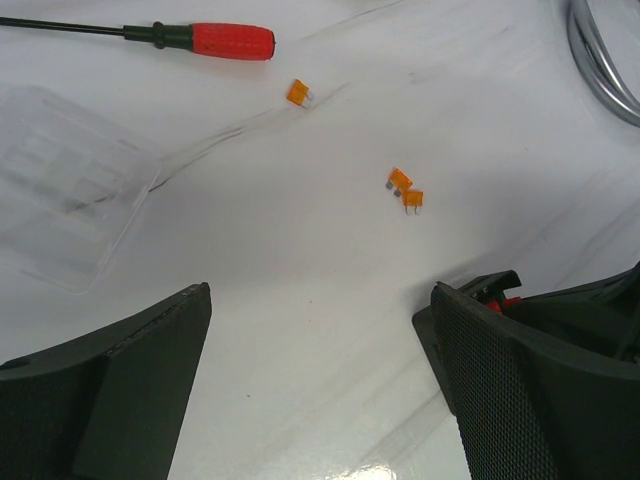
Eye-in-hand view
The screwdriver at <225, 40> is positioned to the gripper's left.
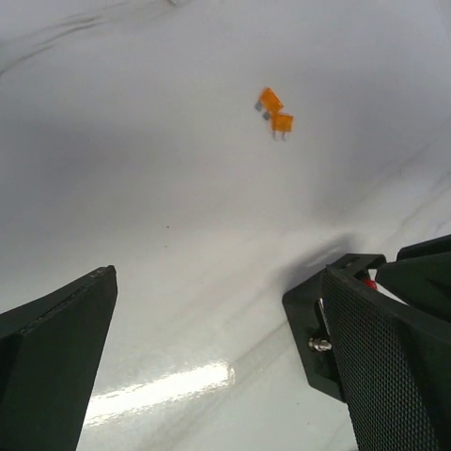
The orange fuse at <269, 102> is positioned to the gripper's right.
